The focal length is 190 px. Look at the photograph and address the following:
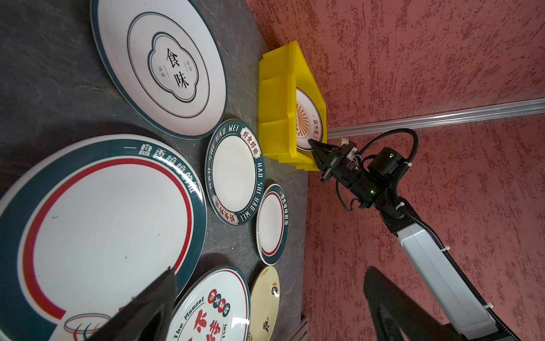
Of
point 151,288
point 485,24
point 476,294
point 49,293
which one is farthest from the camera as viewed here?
point 485,24

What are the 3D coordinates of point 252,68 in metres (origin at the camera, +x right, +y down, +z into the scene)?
(-0.042, -0.216, 0.442)

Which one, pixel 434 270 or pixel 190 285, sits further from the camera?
pixel 434 270

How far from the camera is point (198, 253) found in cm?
25.8

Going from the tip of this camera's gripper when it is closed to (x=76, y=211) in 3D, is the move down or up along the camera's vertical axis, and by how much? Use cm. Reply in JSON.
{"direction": "up", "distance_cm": 1.8}

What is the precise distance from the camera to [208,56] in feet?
0.99

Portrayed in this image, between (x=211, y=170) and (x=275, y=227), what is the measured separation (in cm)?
27.4

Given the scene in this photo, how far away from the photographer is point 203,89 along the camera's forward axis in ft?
0.97

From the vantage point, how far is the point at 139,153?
20.2cm

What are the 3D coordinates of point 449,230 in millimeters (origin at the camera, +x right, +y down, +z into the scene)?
(602, 192, 643)

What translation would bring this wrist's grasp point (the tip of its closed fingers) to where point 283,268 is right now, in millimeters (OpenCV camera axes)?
(39, 217, 461)

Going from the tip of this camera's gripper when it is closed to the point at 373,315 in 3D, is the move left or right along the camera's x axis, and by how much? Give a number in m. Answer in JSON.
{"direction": "right", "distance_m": 0.047}

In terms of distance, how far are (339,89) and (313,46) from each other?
0.644 ft

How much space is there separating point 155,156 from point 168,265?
122 mm

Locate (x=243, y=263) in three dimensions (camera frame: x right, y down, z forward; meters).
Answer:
(-0.054, 0.174, 0.380)

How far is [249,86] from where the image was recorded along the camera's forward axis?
0.43 m

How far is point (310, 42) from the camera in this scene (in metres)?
0.53

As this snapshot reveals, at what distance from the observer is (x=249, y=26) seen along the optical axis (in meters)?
0.44

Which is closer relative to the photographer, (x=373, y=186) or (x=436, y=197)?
(x=373, y=186)

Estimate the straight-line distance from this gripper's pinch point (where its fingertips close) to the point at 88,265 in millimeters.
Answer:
175

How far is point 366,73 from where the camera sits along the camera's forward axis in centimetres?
60.5

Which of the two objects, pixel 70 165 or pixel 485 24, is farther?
pixel 485 24

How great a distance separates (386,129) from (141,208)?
35.86 inches

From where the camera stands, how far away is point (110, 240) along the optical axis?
182 mm

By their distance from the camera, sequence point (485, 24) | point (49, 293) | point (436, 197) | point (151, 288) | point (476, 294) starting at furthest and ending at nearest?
1. point (436, 197)
2. point (485, 24)
3. point (476, 294)
4. point (49, 293)
5. point (151, 288)

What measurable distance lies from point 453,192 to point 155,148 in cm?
90.0

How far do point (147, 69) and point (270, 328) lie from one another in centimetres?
52.5
